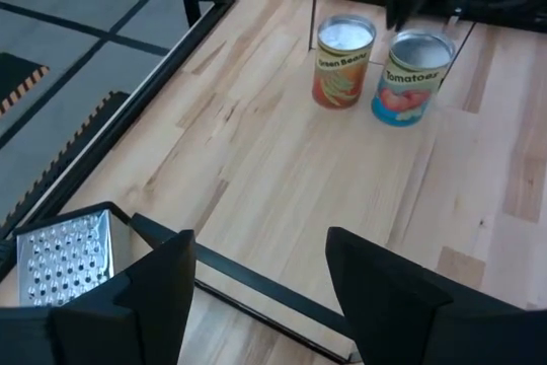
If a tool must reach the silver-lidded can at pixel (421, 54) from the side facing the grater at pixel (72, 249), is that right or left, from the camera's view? left
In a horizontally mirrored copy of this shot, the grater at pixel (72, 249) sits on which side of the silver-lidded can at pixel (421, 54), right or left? right
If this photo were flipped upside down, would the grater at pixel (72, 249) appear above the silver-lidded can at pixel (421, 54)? yes
